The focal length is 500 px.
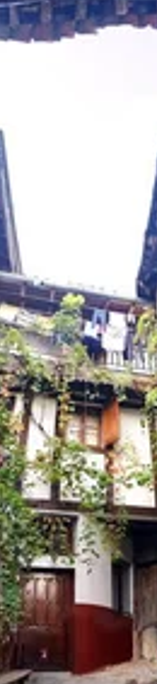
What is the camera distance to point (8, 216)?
34.4ft

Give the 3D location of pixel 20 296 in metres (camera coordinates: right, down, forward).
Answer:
(-1.41, -0.93, 12.72)

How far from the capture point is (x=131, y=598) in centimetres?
1041

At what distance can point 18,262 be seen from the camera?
12.4 meters

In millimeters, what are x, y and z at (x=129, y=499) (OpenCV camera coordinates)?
(1099, 3483, 10455)

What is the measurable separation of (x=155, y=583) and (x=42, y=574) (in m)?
2.49

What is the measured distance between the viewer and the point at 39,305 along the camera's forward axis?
42.6ft

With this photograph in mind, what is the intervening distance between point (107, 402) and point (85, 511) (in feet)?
9.81

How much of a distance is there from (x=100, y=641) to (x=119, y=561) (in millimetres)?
1797

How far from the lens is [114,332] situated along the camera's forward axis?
12983 mm

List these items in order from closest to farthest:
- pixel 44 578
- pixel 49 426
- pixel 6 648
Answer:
pixel 6 648, pixel 44 578, pixel 49 426

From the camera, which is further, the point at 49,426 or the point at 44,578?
the point at 49,426

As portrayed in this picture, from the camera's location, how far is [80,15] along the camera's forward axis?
2.19 meters

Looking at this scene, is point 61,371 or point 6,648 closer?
point 6,648

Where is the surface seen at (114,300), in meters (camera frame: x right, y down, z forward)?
(0.92, -0.85, 13.14)

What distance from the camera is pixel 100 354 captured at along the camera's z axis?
12926 millimetres

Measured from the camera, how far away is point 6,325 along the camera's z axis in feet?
36.0

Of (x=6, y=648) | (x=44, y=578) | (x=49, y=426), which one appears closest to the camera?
(x=6, y=648)

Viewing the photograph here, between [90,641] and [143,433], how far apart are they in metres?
4.82

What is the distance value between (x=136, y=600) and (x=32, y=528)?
5722mm

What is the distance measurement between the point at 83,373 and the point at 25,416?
1636 millimetres

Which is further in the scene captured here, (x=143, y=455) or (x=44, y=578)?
(x=143, y=455)

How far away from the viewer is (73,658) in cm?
863
